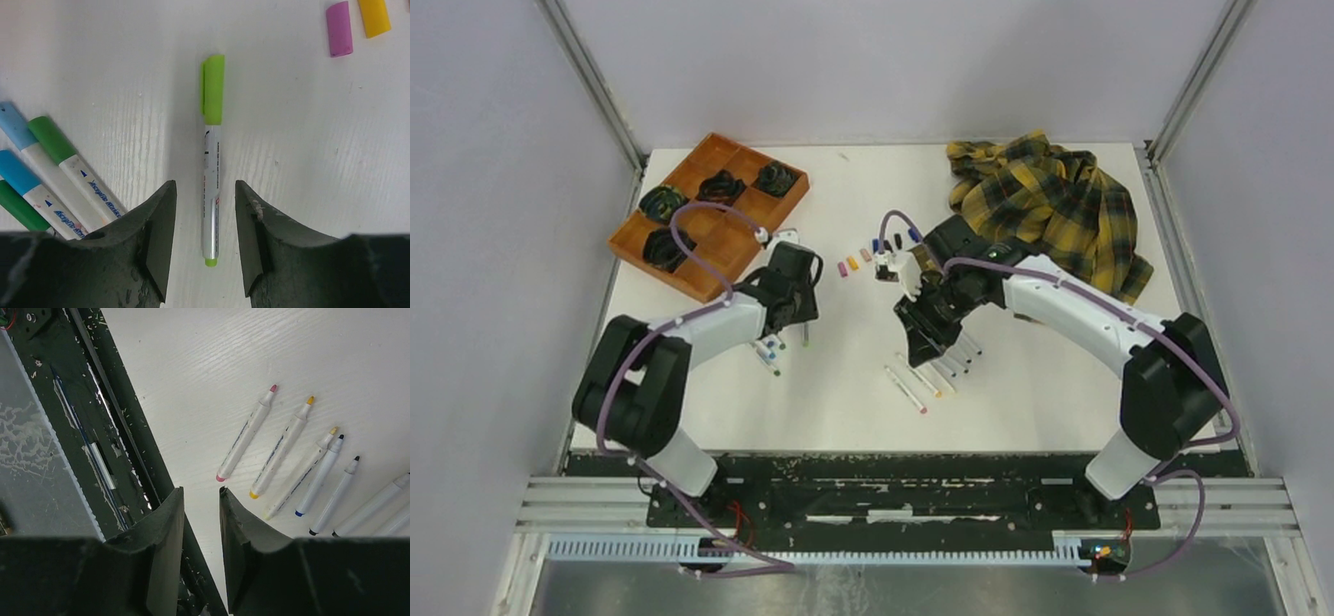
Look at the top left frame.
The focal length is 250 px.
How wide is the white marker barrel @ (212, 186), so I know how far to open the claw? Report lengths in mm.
A grasp on the white marker barrel @ (212, 186) requires a jaw opening of about 11 millimetres.
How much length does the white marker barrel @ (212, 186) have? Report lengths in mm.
Physically, the white marker barrel @ (212, 186) is about 92 millimetres in length.
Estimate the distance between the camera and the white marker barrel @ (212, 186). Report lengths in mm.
The camera is separated from the white marker barrel @ (212, 186) by 165 millimetres.
